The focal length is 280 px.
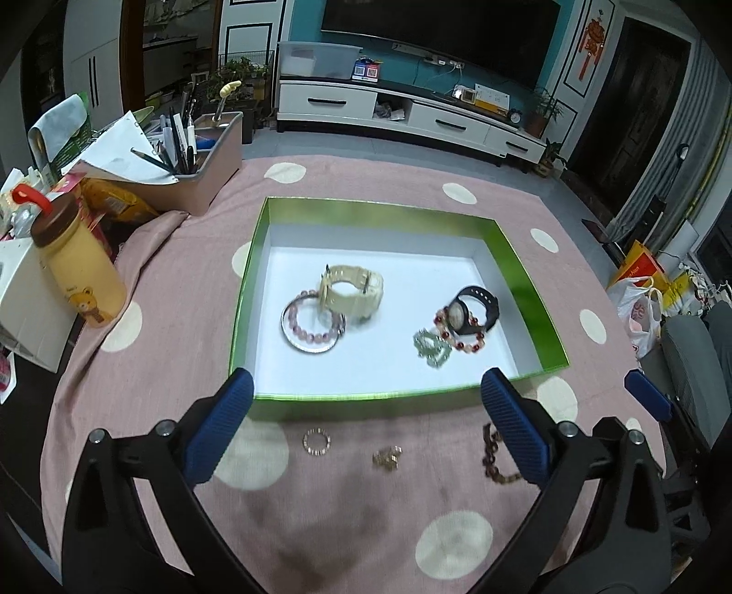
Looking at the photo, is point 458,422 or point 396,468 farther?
point 458,422

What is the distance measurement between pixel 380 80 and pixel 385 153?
1.974 feet

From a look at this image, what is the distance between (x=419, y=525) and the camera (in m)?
0.17

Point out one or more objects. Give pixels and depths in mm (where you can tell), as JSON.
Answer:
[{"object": "yellow bottle", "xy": [78, 270]}, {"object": "green box", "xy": [362, 396], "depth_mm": 160}, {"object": "cream watch", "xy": [352, 293]}, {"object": "pink bead bracelet", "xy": [311, 327]}, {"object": "black watch", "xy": [476, 309], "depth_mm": 320}, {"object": "red bead bracelet", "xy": [462, 341]}]

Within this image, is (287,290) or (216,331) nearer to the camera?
(216,331)

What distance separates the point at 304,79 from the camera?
1.29 metres

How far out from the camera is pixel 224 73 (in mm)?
1191

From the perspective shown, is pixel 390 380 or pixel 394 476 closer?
pixel 394 476

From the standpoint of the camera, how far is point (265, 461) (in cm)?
18.1

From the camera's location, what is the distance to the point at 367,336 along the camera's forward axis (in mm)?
272

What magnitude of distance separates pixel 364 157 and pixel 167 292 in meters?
1.47

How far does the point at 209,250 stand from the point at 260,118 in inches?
66.74

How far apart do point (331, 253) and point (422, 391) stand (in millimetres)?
209

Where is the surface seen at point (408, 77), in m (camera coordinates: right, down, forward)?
(0.305, -1.532, 1.589)

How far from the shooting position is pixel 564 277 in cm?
41.0

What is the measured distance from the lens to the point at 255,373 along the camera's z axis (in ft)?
0.74

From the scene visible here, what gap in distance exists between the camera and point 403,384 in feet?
0.81

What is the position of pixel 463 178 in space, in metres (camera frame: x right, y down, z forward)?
(0.207, -0.236, 0.541)
